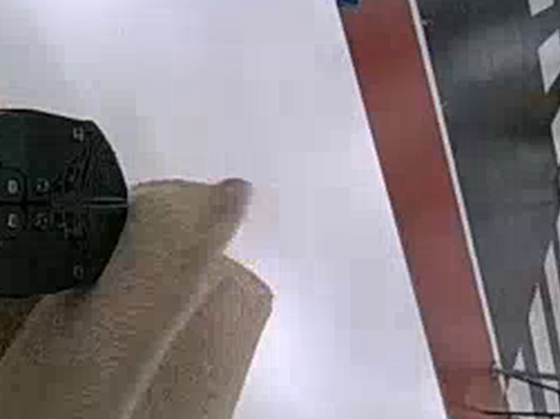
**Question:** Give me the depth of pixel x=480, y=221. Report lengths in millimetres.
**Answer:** ~3372 mm.

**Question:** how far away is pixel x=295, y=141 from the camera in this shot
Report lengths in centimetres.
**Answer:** ~40.5 cm.

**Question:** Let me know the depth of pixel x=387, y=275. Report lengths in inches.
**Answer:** ~19.9 in.

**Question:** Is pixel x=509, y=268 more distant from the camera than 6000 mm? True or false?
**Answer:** False.

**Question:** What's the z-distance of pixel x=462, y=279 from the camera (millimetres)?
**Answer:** ~3026 mm.

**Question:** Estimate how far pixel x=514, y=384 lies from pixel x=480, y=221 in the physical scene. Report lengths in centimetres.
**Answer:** ~130.1 cm.

